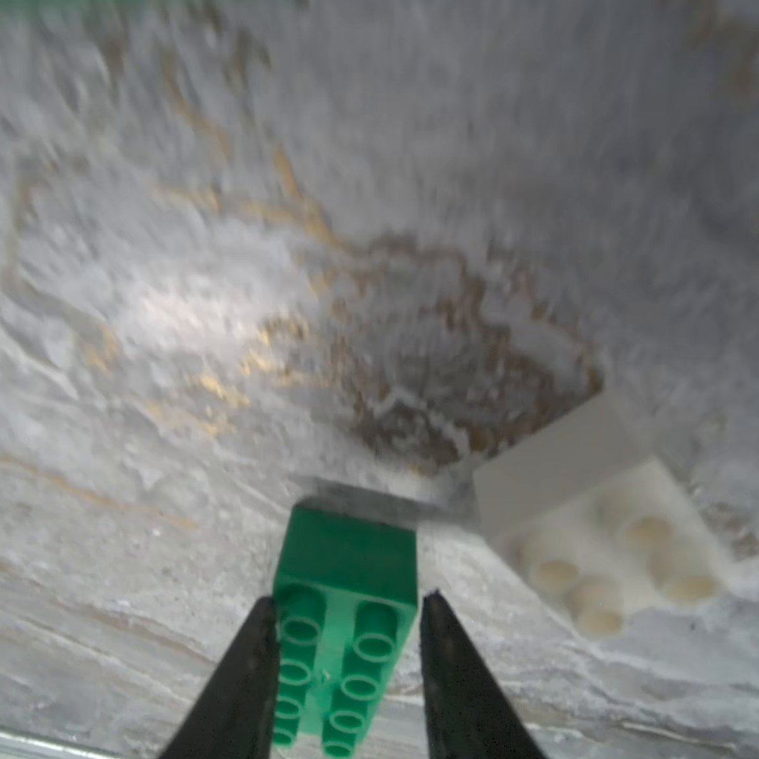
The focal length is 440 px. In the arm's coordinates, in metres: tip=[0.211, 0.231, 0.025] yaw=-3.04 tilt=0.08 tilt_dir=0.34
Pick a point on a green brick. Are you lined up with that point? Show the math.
Green brick: pixel (345, 583)
Spot straight below the gripper: (357, 622)
Gap right in the image: about -0.003 m
Gap up in the image: about 0.006 m
Image right, in the arm's axes = (cos(yaw), sin(yaw)) = (cos(-3.04), sin(-3.04)) = (-0.995, -0.101)
Image up, in the arm's axes = (-sin(yaw), cos(yaw)) = (0.101, -0.995)
Move = gap right * image right + gap up * image up = -0.003 * (-0.995, -0.101) + 0.006 * (0.101, -0.995) = (0.004, -0.006) m
New position = tip + move = (0.211, 0.231) + (0.004, -0.006) = (0.215, 0.225) m
Length of the move = sqrt(0.004^2 + (-0.006)^2) = 0.007 m
Lined up (within 0.02 m)? 0.007 < 0.02, so yes
